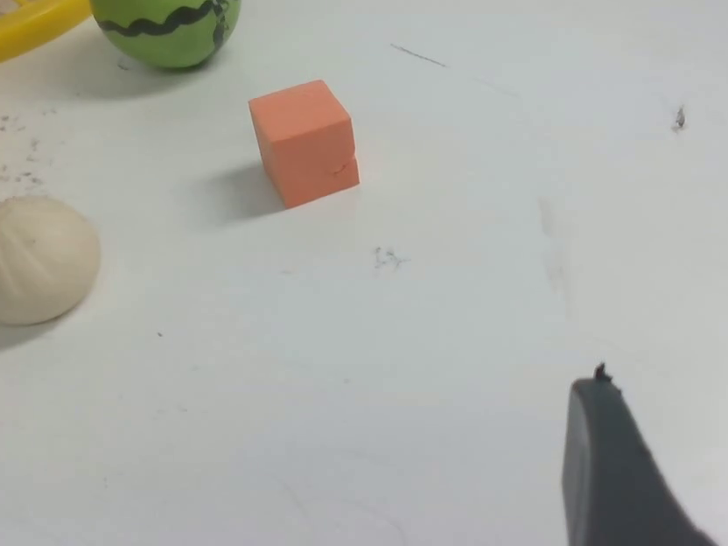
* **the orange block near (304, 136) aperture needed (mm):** 40
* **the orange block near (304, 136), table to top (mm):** 38
